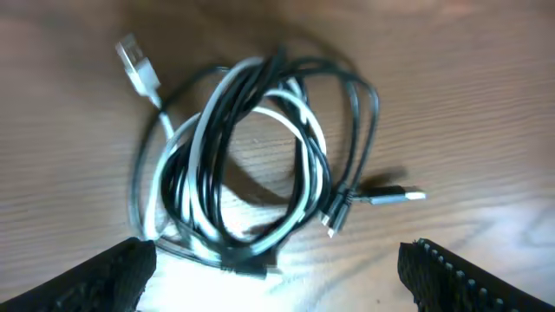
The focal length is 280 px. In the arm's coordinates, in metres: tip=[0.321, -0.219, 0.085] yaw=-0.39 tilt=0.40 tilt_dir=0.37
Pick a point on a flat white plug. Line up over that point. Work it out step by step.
Flat white plug: at (139, 70)
Going straight down, the gripper lands at: (235, 181)
Offset right in the image ≈ -0.053 m
Offset up in the image ≈ 0.068 m
Image right, in the arm's axes = (cos(yaw), sin(yaw)) = (cos(-0.39), sin(-0.39)) = (0.925, -0.380)
Image up, in the arm's axes = (-sin(yaw), cos(yaw)) = (0.380, 0.925)
Move = offset right × image right + offset up × image up = -0.053 × (0.925, -0.380) + 0.068 × (0.380, 0.925) = (-0.023, 0.083) m
New position = tip + move = (0.321, -0.219) + (-0.023, 0.083) = (0.298, -0.136) m
Length of the move = √((-0.023)² + 0.083²) = 0.086 m
Lined up already (within 0.02 m)? 0.086 ≥ 0.02, so no
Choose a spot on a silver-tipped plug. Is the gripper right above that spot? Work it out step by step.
Silver-tipped plug: at (395, 197)
Going straight down, the gripper lands at: (235, 181)
Offset right in the image ≈ 0.121 m
Offset up in the image ≈ -0.018 m
Image right, in the arm's axes = (cos(yaw), sin(yaw)) = (cos(-0.39), sin(-0.39)) = (0.925, -0.380)
Image up, in the arm's axes = (-sin(yaw), cos(yaw)) = (0.380, 0.925)
Move = offset right × image right + offset up × image up = 0.121 × (0.925, -0.380) + (-0.018) × (0.380, 0.925) = (0.105, -0.063) m
New position = tip + move = (0.321, -0.219) + (0.105, -0.063) = (0.426, -0.282) m
Length of the move = √(0.105² + (-0.063)²) = 0.122 m
Lined up (within 0.02 m)? 0.122 ≥ 0.02, so no
